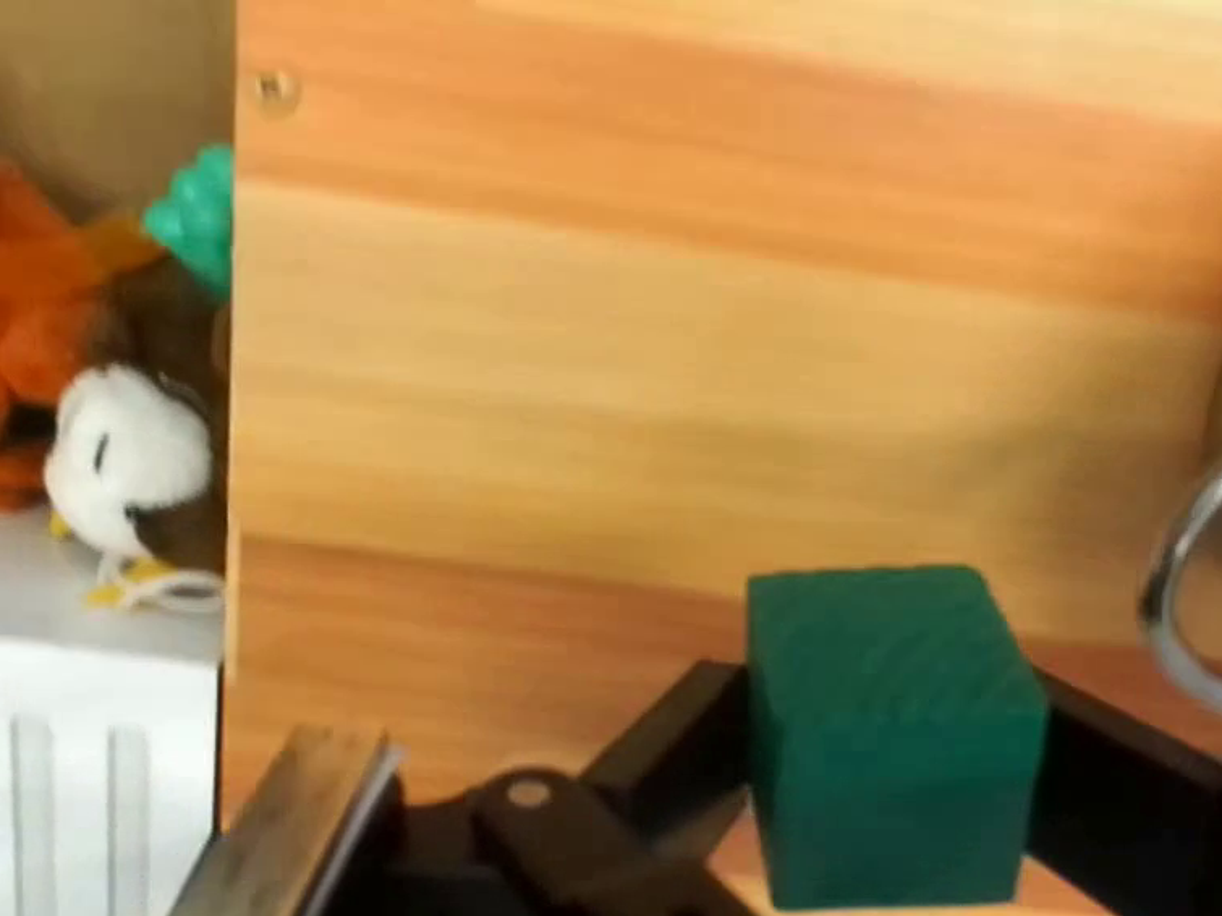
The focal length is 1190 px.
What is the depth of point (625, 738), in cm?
13.2
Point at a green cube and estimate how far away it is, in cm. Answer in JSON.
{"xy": [897, 693], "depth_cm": 13.4}
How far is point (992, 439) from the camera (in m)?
0.214
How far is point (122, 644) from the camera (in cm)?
23.3
